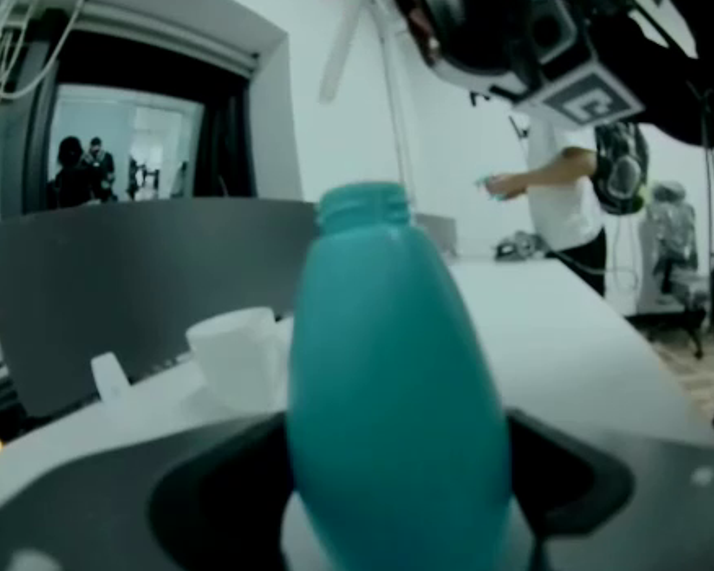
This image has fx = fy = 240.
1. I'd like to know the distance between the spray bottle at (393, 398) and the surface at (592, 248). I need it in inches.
43.8 inches.
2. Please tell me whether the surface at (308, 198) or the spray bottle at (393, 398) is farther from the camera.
The surface at (308, 198).
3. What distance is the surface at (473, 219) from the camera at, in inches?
68.1 inches.
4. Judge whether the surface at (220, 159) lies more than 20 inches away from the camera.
Yes.
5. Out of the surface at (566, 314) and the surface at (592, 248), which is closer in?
The surface at (566, 314).
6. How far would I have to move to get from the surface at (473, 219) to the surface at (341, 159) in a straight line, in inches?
47.5 inches.
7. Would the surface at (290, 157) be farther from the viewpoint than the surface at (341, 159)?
No.
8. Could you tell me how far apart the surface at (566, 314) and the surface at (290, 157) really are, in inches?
35.4 inches.
